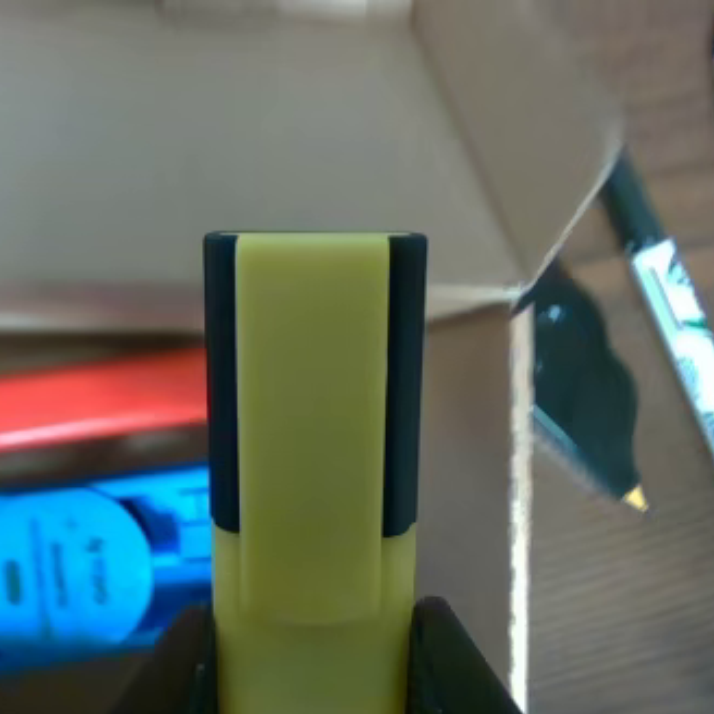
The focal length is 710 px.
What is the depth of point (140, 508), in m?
0.212
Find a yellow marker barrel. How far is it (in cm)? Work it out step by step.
Location: (316, 294)
Endpoints: (212, 508), (414, 508)
Apparent span = 414 - 212 = 202 px
Real span: about 2.2 cm
Distance from the camera = focal length * real span / apparent span = 710 * 2.2 / 202 = 7.7 cm
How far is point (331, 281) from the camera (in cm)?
7.2
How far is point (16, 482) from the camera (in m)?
0.226
